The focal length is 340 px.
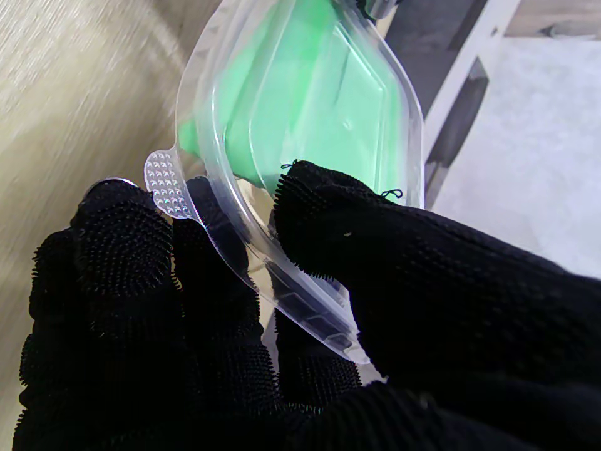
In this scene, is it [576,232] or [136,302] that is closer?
[136,302]

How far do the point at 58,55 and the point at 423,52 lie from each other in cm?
60.4

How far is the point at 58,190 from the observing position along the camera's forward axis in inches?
6.42

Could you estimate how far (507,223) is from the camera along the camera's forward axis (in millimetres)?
486

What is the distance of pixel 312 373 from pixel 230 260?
4.8 centimetres

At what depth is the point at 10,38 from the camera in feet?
0.41

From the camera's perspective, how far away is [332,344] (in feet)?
0.39

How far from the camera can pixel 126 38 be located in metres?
0.17

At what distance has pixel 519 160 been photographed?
50.6 centimetres

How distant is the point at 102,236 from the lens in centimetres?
7.3

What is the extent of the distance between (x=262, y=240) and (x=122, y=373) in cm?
5.3

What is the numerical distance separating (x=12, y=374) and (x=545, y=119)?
639 millimetres

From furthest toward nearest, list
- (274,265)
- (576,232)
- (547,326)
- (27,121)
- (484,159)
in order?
(484,159), (576,232), (27,121), (274,265), (547,326)

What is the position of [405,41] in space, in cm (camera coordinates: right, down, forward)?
(18.2, -32.5, 63.4)

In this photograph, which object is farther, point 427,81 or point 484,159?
point 427,81

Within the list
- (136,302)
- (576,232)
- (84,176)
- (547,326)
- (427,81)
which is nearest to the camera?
(547,326)

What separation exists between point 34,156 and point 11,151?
1.0cm

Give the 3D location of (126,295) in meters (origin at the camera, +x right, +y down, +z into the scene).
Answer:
(-0.040, 0.016, 0.073)

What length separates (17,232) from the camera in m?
0.15

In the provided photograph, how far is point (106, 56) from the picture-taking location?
0.17 meters

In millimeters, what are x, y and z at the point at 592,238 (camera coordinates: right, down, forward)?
(341, 16, 451)

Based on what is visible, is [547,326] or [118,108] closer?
[547,326]

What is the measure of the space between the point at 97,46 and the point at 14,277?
124mm
